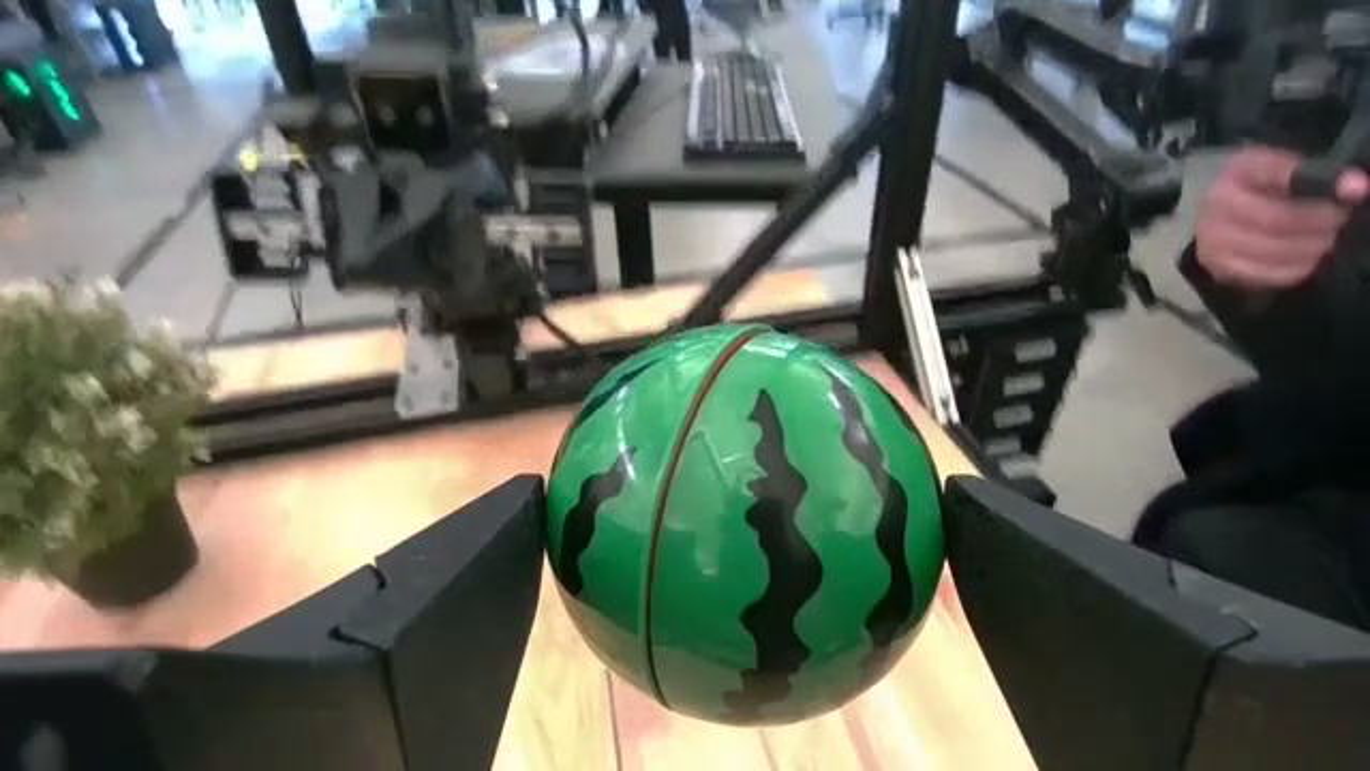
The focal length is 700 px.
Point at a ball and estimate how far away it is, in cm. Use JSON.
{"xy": [746, 525], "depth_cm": 8.5}
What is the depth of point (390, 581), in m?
0.07
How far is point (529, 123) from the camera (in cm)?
79.8
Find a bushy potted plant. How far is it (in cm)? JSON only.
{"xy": [99, 437], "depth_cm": 35.8}
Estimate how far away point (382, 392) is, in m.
0.60
